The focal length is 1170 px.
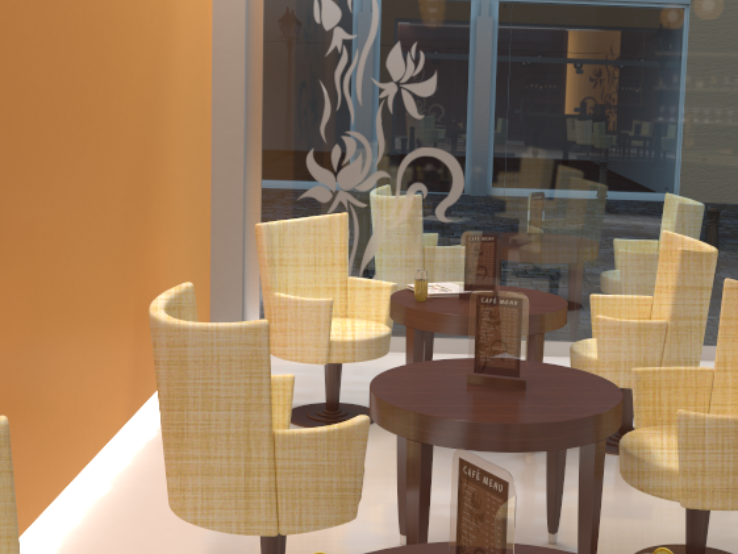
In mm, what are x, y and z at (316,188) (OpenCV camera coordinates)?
(-330, -559, 7437)

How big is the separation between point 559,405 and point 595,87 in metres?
3.89

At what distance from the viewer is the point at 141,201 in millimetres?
5680

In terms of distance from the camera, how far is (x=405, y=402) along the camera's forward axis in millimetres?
3811

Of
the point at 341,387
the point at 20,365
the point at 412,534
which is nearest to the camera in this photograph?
the point at 412,534

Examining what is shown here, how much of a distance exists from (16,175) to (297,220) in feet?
7.64

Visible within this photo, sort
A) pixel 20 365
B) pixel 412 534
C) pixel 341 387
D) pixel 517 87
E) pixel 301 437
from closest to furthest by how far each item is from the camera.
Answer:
pixel 301 437 < pixel 412 534 < pixel 20 365 < pixel 341 387 < pixel 517 87

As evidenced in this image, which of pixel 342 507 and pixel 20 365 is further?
pixel 20 365

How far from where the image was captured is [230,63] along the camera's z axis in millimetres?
7256

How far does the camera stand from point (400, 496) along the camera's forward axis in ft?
14.3

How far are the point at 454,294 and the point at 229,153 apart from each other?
2.20 meters

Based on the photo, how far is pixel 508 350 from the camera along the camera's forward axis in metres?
3.99

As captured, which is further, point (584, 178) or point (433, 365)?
point (584, 178)

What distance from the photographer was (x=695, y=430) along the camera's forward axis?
3.72 m

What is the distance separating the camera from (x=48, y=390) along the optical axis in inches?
174

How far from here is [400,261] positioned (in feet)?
24.5

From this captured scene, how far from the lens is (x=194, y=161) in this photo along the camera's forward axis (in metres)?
6.85

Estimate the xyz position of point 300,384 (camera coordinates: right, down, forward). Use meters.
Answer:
(-0.38, 0.61, 6.71)

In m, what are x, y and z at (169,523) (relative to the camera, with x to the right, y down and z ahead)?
(-0.76, 0.94, 4.61)

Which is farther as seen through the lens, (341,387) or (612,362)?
(341,387)

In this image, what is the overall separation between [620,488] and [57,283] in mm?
2477

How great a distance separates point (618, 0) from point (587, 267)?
5.57 ft

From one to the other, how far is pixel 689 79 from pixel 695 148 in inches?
17.1
